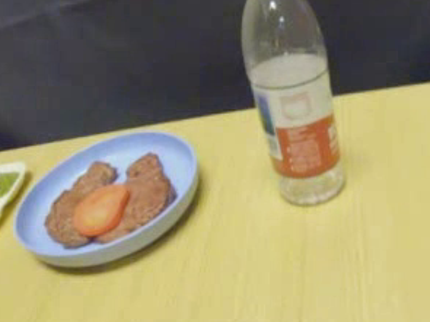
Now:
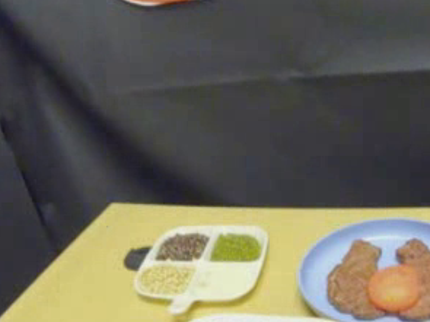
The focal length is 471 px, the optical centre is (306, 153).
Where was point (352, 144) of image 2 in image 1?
[127, 67]
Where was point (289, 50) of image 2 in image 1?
out of view
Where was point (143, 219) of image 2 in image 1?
out of view
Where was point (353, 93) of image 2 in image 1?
[114, 14]
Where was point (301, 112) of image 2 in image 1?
[72, 43]
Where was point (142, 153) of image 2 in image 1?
out of view
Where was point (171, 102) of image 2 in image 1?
out of view
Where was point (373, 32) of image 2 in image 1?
out of view
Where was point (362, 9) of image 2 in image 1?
out of view
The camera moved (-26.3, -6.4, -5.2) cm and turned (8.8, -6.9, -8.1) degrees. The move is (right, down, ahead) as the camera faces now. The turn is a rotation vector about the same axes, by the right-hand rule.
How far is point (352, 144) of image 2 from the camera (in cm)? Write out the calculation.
Match in image 1: (127, 67)
Lens distortion: too large to triangulate
Estimated depth ≈ 81.4 cm
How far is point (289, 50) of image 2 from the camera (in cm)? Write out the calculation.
Match in image 1: out of view, so can't triangulate
Estimated depth ≈ 76.4 cm
